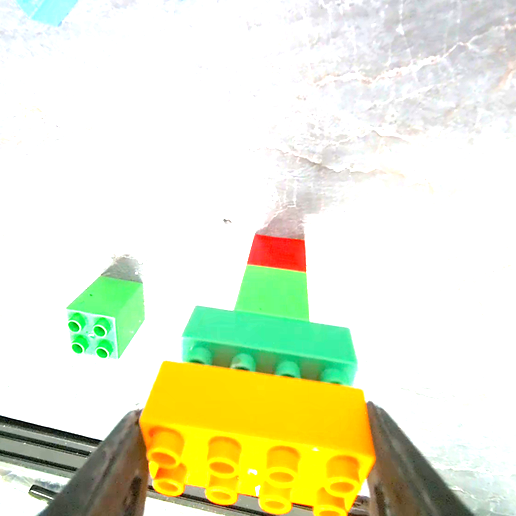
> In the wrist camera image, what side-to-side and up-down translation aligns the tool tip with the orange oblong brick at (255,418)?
0.001 m to the left and 0.011 m up, roughly.
